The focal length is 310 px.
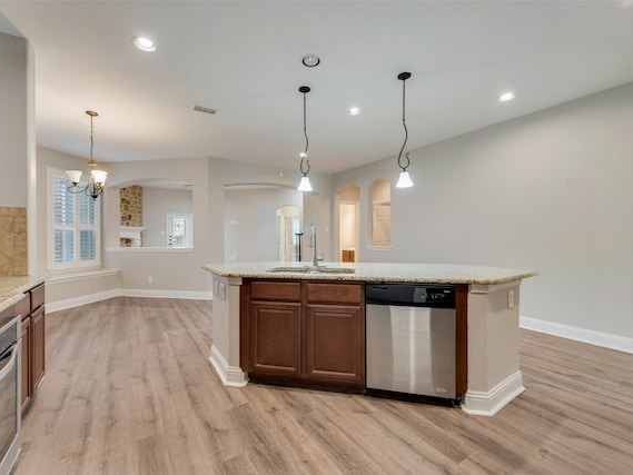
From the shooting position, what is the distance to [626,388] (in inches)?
96.1

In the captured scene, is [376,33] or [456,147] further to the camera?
[456,147]

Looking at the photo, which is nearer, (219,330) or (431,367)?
(431,367)

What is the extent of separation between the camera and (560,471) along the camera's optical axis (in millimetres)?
1603

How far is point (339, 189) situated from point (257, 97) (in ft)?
13.8

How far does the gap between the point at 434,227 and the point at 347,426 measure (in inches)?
152

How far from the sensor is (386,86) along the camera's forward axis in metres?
3.05

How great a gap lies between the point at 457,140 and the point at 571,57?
2069 millimetres

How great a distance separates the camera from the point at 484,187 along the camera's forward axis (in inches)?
174

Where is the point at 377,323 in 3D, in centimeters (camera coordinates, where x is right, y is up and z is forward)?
(45, -64, 230)

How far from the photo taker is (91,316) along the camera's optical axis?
4.55 m

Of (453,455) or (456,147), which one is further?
(456,147)

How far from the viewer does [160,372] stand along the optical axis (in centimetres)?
273

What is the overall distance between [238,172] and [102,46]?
12.3 ft

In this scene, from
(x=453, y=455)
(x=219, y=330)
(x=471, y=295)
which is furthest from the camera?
(x=219, y=330)

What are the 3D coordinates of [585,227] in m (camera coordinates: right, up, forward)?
(2.98, 0.11, 3.48)

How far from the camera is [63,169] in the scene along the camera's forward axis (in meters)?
5.25

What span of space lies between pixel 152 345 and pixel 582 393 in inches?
156

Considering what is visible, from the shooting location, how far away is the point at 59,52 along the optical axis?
2431 millimetres

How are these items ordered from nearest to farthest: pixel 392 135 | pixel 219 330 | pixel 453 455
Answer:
pixel 453 455 < pixel 219 330 < pixel 392 135

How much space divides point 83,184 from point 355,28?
565cm

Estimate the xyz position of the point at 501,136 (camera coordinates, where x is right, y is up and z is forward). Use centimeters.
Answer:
(247, 135, 418)

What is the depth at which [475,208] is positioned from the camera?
179 inches
